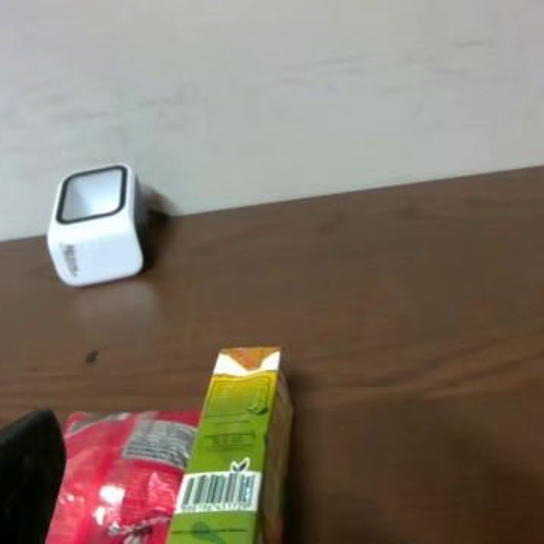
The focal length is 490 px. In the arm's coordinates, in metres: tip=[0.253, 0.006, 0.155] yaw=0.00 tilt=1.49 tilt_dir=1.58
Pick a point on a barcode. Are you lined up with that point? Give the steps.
Barcode: pixel (218, 491)
Where the gripper would land if it went straight down: below the image
Gap right in the image ≈ -0.054 m
Gap up in the image ≈ 0.073 m
Image right, in the arm's axes = (cos(yaw), sin(yaw)) = (cos(0.00), sin(0.00)) = (1.000, 0.000)
Image up, in the arm's axes = (-sin(yaw), cos(yaw)) = (0.000, 1.000)
Move = gap right × image right + gap up × image up = -0.054 × (1.000, 0.000) + 0.073 × (0.000, 1.000) = (-0.054, 0.073) m
Goal = tip + move = (0.253, 0.006) + (-0.054, 0.073) = (0.199, 0.079) m
Length of the move = √((-0.054)² + 0.073²) = 0.091 m
Lined up (within 0.02 m)? 0.091 ≥ 0.02, so no
